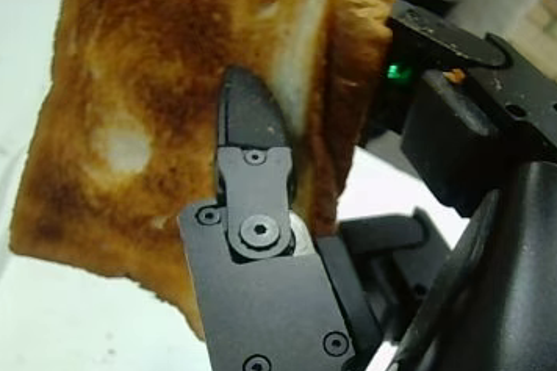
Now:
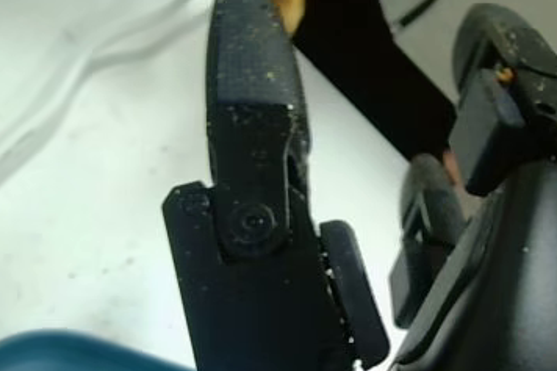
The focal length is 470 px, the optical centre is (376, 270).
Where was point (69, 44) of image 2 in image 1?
[2, 160]
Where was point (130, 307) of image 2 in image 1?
out of view
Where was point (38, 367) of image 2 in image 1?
out of view
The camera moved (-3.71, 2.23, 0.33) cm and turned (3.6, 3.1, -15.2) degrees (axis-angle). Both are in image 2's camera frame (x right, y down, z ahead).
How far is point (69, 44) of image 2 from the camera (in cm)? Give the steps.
Match in image 1: (2, 160)
Lens distortion: small
Corrected for the turn = (2, 160) rotated by (-3.6, -3.1, 15.2) degrees = (7, 87)
Shift in x = 7 - 69 = -62 px
Pixels from centre = 7 - 376 = -369 px
Depth = (focal length * move right - pixels from centre * move ahead) / shift = (470 * (-3.71) - (-369) * 0.33) / (-62) = (-1743.7 - (-121.77)) / (-62) = -1621.93 / (-62) = 26.2 cm
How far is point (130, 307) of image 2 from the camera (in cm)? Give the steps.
Match in image 1: out of view, so can't triangulate
Depth by eye ~ 22.0 cm
